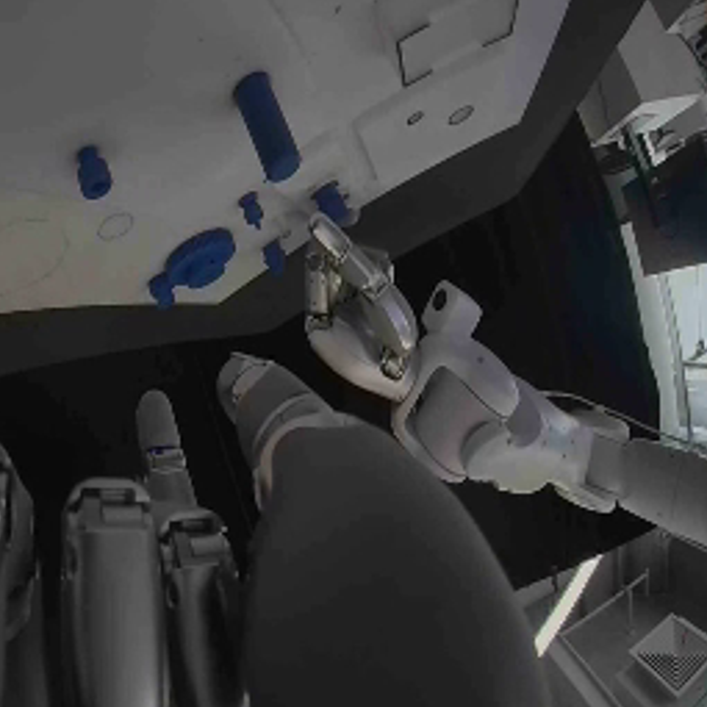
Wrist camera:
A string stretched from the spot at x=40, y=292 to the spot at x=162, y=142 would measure fourteen centimetres.
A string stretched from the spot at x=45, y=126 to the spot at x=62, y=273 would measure thirteen centimetres.
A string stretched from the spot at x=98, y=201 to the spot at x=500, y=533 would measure one hundred thirty-nine centimetres.
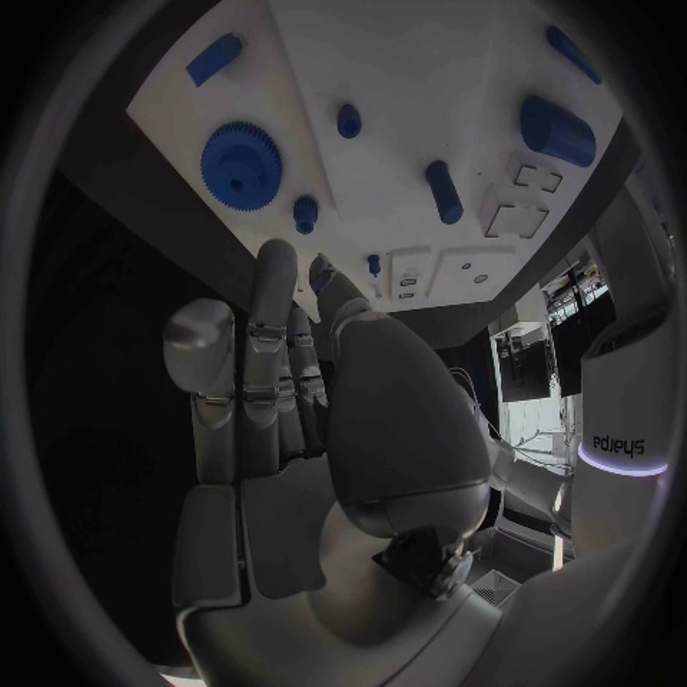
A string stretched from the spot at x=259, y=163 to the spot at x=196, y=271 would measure nineteen centimetres.
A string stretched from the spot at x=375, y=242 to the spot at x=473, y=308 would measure thirty centimetres.
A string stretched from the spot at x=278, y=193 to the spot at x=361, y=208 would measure seven centimetres.
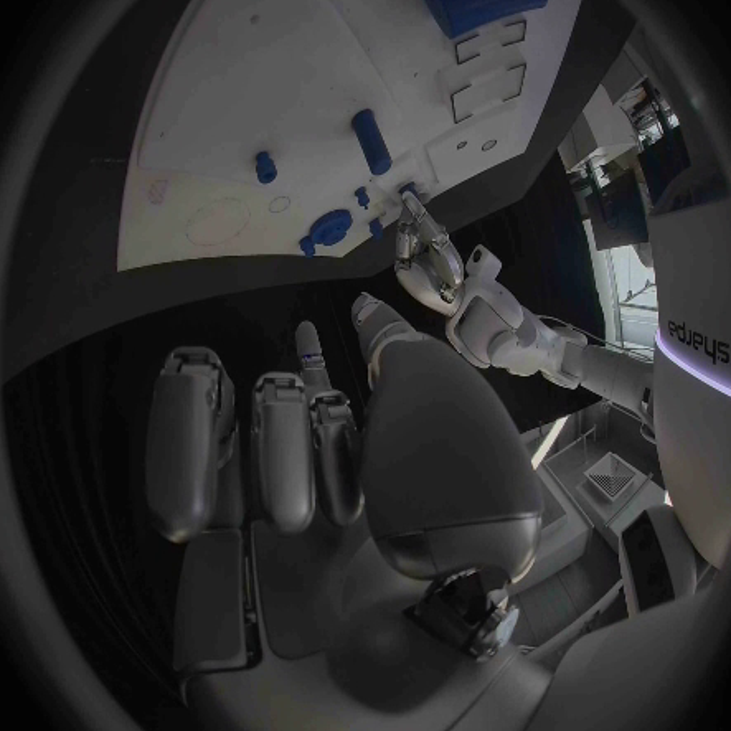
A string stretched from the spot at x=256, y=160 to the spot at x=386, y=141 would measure twelve centimetres.
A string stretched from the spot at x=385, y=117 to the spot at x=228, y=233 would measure seventeen centimetres.
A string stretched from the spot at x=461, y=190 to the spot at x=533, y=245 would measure ninety-two centimetres.
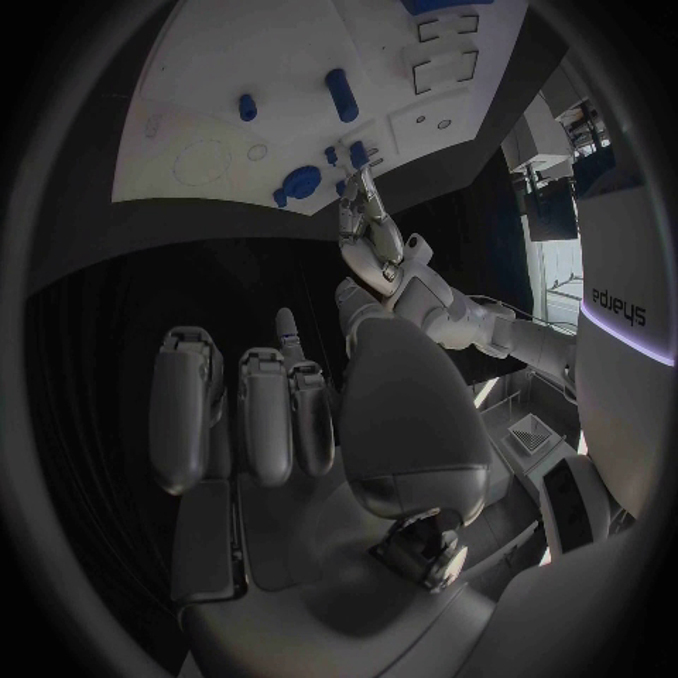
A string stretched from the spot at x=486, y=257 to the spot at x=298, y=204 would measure one hundred nineteen centimetres.
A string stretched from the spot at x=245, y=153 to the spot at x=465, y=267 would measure one hundred twenty-three centimetres.
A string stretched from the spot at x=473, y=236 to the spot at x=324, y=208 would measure one hundred three centimetres.
